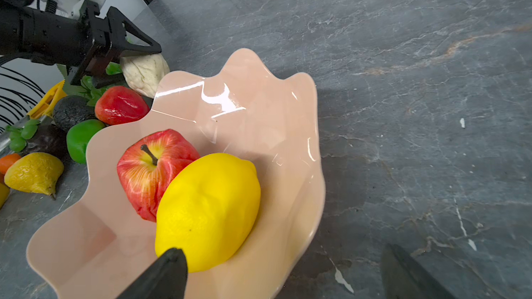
Question: If you stood in front of the camera looking at it, would the red apple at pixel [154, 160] be on your left?
Answer: no

Question: Which direction in the picture, left or right, would the yellow lemon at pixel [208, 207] travel if it were pushed directly toward the gripper?
Answer: right

Question: If I rotate the picture 90 degrees clockwise, is the gripper below or above the red apple?
Answer: below

